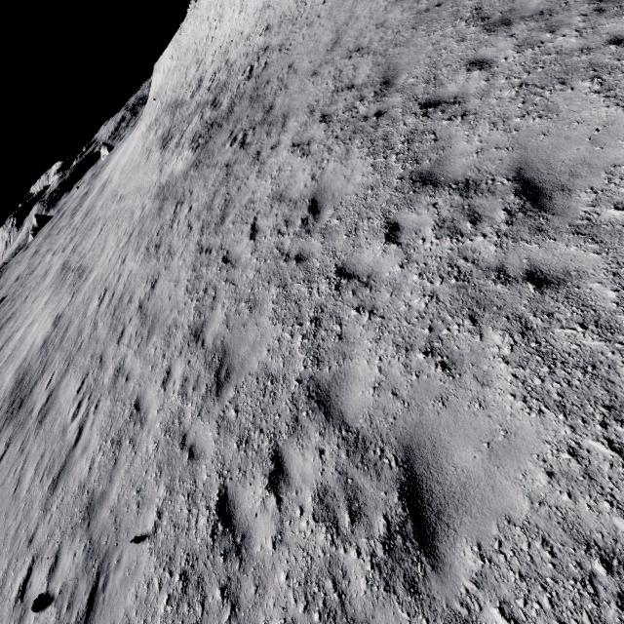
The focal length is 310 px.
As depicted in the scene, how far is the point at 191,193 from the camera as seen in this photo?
13.0 meters

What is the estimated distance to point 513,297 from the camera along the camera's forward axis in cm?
363

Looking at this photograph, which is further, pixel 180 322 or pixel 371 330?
pixel 180 322

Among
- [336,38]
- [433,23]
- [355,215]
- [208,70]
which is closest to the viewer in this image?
[355,215]

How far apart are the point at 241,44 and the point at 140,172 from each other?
11999mm

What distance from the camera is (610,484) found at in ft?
8.23

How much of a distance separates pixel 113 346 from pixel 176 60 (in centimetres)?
4963

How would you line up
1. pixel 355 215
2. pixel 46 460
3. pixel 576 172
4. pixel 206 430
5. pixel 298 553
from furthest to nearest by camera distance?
pixel 46 460 → pixel 355 215 → pixel 206 430 → pixel 576 172 → pixel 298 553

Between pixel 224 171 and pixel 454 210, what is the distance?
981 centimetres

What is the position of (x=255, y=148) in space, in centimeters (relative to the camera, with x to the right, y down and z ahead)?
(-200, -582, 1112)

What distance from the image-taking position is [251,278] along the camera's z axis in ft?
23.4

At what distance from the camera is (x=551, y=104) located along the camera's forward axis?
465cm

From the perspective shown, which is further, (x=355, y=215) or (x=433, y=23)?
(x=433, y=23)

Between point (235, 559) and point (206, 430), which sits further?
point (206, 430)

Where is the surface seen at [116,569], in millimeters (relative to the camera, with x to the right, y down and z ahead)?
(-3248, 4285, 5184)

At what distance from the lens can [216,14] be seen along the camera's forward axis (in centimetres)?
3319

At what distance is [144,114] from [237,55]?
40986 millimetres

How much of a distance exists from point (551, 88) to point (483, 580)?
21.4 ft

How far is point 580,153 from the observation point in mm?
4016

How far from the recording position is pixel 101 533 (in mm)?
5855

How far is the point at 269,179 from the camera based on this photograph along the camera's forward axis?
9.16 meters

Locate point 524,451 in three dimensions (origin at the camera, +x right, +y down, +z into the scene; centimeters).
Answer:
(198, 131, 291)

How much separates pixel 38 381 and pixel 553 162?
18273 millimetres
